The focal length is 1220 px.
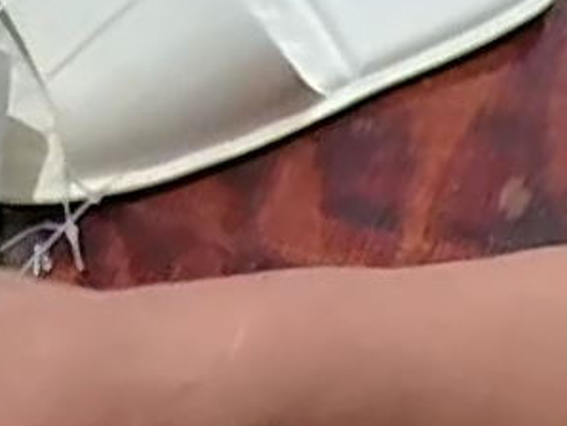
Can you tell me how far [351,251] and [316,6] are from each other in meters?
0.098

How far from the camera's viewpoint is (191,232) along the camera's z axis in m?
0.395

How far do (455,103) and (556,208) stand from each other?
5.1cm

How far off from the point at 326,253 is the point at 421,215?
1.35 inches

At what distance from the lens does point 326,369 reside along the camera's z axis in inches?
10.39

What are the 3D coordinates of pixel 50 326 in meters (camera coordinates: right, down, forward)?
(-0.046, 0.022, 0.242)

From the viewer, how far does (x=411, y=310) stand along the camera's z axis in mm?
288

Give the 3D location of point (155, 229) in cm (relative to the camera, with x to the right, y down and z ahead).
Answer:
(-4.2, 0.5, 39.7)

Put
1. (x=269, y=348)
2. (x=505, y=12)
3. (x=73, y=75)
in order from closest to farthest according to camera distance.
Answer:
(x=269, y=348) → (x=73, y=75) → (x=505, y=12)

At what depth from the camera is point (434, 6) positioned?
0.435 metres

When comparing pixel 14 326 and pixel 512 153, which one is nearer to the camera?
pixel 14 326

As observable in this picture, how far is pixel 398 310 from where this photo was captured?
28.4 cm

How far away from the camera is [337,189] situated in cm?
40.3

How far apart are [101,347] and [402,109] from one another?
0.204 metres

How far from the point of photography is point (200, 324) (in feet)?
0.838

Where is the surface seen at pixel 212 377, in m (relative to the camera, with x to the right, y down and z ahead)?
(-0.015, 0.034, 0.251)

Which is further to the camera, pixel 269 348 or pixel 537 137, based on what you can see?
pixel 537 137

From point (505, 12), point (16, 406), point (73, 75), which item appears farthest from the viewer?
point (505, 12)

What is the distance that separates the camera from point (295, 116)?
1.348ft

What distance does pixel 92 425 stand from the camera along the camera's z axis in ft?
0.774

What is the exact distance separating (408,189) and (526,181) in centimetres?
3.9

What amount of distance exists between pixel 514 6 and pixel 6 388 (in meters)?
0.267

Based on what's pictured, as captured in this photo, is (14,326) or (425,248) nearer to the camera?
(14,326)
